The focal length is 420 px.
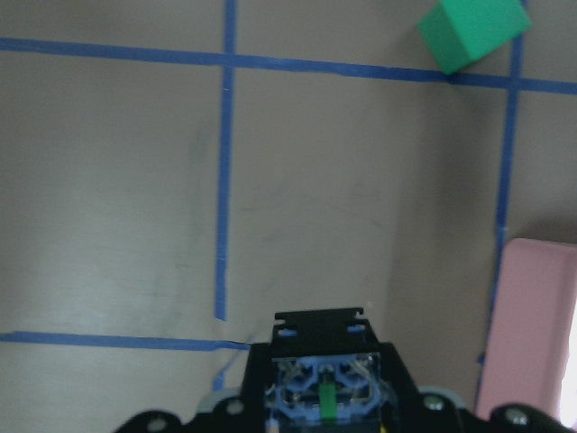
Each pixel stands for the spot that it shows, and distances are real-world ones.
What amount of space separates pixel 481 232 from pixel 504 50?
150 millimetres

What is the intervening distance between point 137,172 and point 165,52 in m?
0.097

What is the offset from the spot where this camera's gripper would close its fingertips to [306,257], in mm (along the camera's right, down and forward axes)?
(2, -25, 192)

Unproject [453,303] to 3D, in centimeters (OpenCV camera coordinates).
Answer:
(14.1, 7.4, 36.2)

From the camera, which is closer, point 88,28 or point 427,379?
point 88,28

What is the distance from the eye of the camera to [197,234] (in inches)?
13.61

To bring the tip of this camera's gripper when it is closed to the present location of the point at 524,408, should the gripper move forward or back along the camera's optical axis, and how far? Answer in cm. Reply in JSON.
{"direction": "back", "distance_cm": 5.6}

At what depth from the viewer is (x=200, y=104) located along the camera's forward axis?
334mm

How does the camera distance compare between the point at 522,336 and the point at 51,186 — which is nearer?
the point at 522,336

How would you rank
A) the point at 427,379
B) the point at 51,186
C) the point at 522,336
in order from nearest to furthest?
the point at 522,336 → the point at 51,186 → the point at 427,379

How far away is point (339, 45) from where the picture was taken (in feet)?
1.094

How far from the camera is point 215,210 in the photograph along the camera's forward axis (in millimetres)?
344

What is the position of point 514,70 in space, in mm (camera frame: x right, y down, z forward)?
(184, -121, 341)

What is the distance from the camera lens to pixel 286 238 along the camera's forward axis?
1.146ft

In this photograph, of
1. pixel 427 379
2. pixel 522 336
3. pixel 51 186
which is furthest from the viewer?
pixel 427 379

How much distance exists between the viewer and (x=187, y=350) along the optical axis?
35.7cm

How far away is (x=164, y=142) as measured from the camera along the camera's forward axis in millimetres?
336

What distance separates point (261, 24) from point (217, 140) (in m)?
0.096

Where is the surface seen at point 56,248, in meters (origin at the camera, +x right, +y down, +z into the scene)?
(-0.191, 0.025, 0.342)

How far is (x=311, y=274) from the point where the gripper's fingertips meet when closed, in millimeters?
194

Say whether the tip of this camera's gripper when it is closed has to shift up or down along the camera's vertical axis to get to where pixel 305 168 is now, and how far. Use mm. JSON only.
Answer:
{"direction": "up", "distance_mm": 99}

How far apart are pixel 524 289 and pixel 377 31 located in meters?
0.232

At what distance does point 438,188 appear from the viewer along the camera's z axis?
13.78 inches

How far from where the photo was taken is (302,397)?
0.437ft

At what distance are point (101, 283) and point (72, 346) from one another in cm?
6.1

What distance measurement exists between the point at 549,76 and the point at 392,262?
20.0cm
